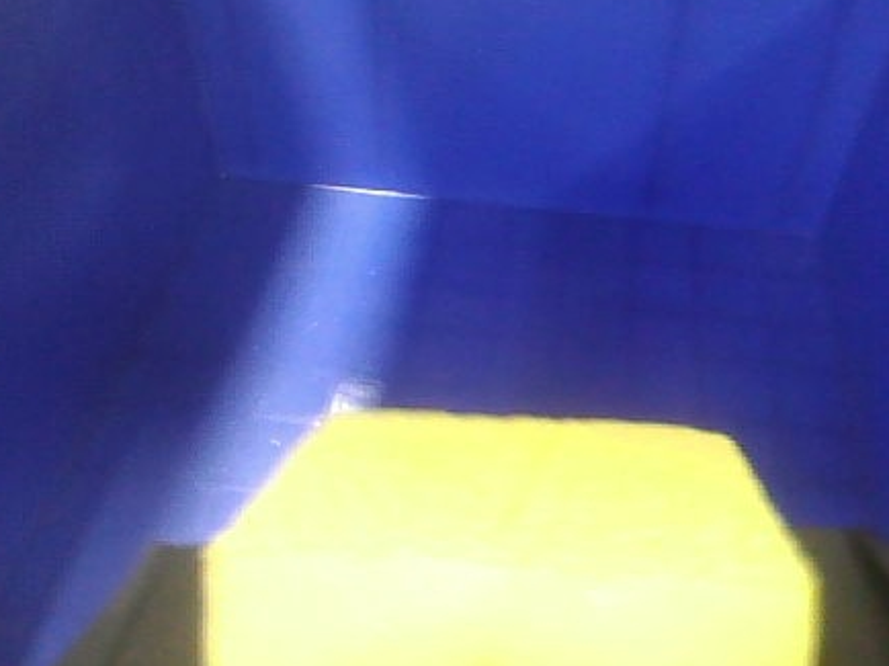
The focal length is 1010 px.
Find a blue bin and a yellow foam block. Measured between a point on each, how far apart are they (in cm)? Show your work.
Blue bin: pixel (240, 154), depth ≈ 51.2 cm
Yellow foam block: pixel (500, 636), depth ≈ 7.5 cm
Difference in the image plane ≈ 17.0 cm
Depth difference = 51.2 - 7.5 = 43.7 cm
Total distance = sqrt(difference in the image plane^2 + depth difference^2) = sqrt(17.0^2 + 43.7^2) = 46.9 cm
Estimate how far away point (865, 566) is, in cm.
9.7
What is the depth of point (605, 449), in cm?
9.9
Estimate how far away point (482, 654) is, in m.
0.075
